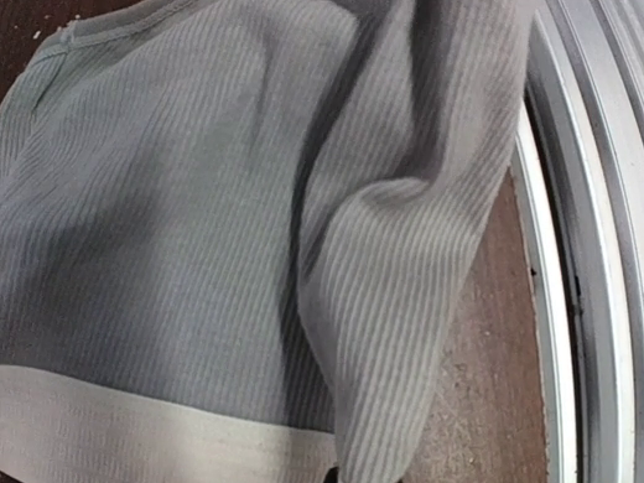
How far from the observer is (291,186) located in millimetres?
105

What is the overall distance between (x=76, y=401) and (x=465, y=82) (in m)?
0.129

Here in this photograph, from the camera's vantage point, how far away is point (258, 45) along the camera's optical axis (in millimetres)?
103

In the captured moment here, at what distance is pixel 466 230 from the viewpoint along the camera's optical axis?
92 mm

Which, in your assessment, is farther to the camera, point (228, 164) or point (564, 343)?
point (564, 343)

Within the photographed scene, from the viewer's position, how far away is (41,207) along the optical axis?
99mm

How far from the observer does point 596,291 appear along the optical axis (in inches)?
4.93

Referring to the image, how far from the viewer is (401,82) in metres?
0.097

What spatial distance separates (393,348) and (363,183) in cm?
3.9

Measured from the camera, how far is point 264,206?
104 millimetres

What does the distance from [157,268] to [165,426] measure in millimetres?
40

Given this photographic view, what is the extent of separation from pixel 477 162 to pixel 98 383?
11.1 centimetres

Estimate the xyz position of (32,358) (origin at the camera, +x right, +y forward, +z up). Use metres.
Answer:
(-0.081, 0.094, -0.030)

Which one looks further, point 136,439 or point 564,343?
point 564,343

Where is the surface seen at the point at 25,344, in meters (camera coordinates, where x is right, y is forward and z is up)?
(-0.083, 0.094, -0.027)

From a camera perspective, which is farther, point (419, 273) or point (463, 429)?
point (463, 429)

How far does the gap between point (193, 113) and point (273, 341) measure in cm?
6.1

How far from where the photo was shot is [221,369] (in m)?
0.097

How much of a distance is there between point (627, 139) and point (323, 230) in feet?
0.440

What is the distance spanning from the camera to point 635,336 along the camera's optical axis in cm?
11.9

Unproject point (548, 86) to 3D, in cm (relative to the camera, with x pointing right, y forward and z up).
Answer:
(8.8, 14.0, 6.3)
